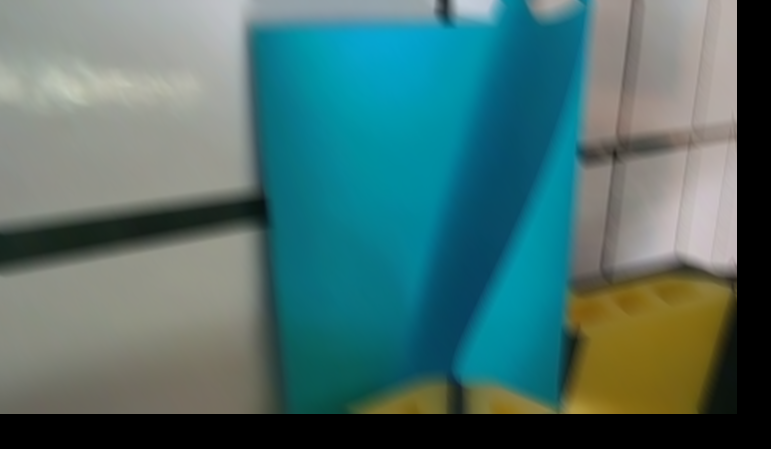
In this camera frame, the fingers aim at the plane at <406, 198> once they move up.
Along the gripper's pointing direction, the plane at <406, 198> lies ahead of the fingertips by 12 millimeters.
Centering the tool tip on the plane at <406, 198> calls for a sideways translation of 8 millimeters left.
